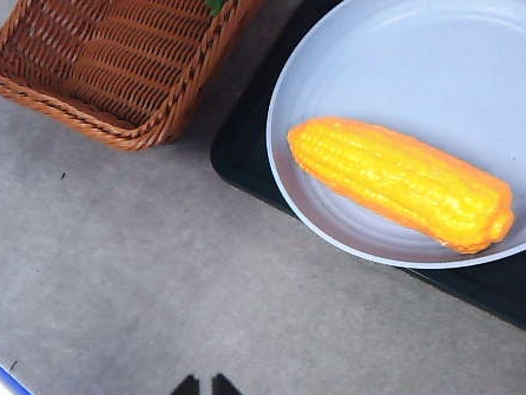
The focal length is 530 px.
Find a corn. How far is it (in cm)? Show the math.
Location: (407, 180)
Opposite edges: (295, 127), (509, 229)
Apparent size = sqrt((509 - 295)^2 + (229 - 127)^2) = 237 px
Actual size: about 13.5 cm
Distance = focal length * actual size / apparent size = 530 * 13.5 / 237 = 30.2 cm
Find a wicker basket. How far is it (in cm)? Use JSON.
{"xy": [116, 66], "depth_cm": 44.8}
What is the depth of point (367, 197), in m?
0.308
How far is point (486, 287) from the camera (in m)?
0.299
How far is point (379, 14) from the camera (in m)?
0.361
